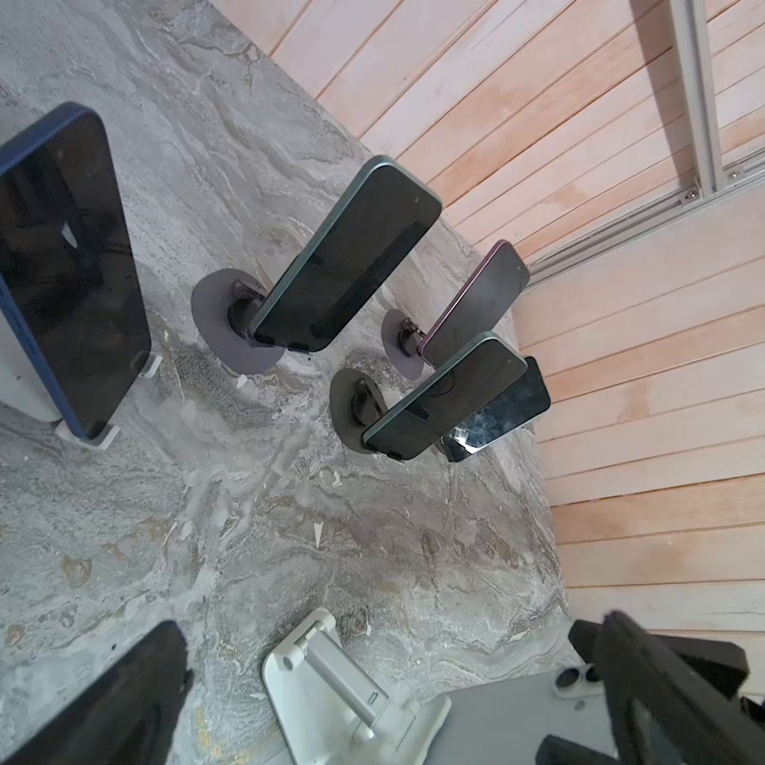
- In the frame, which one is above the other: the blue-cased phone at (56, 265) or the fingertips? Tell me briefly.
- The blue-cased phone at (56, 265) appears above the fingertips in the frame.
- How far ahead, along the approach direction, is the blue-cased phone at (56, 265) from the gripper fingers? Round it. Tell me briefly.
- Still 11 cm.
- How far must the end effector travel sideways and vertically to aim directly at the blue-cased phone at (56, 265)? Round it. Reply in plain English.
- 13 cm to the left and 5 cm up in the gripper's own frame.
